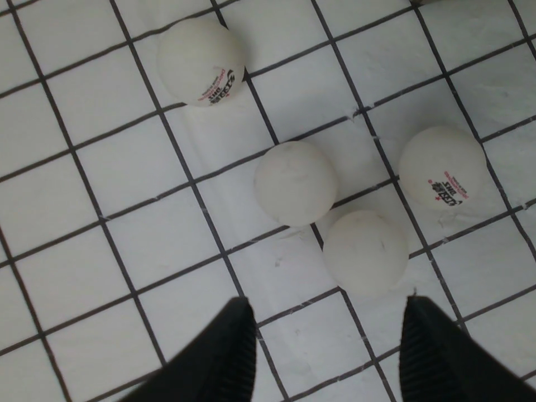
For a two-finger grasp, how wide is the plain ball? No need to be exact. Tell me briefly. I'd put it at 4 centimeters.
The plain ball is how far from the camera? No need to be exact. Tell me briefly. Close to 22 centimeters.
